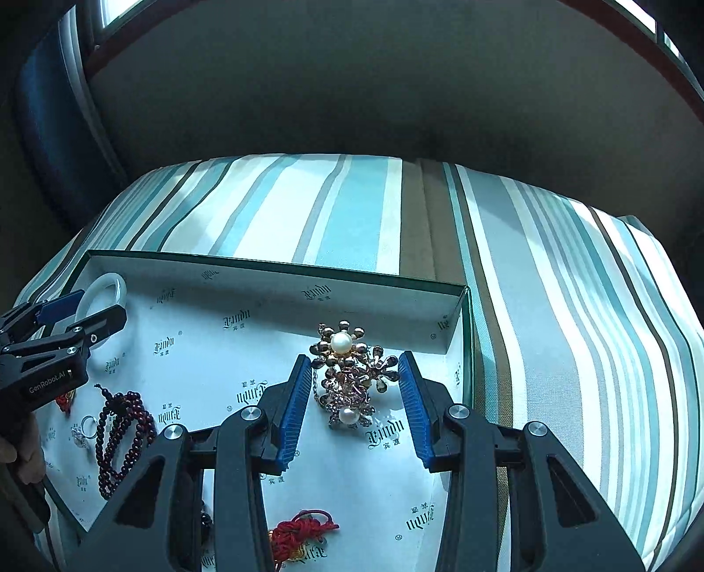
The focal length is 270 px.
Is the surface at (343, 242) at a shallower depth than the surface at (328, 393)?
No

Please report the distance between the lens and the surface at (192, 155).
442 mm

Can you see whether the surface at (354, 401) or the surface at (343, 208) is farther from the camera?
The surface at (343, 208)

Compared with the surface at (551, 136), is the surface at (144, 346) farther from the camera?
No

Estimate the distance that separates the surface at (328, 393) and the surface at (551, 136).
509 mm

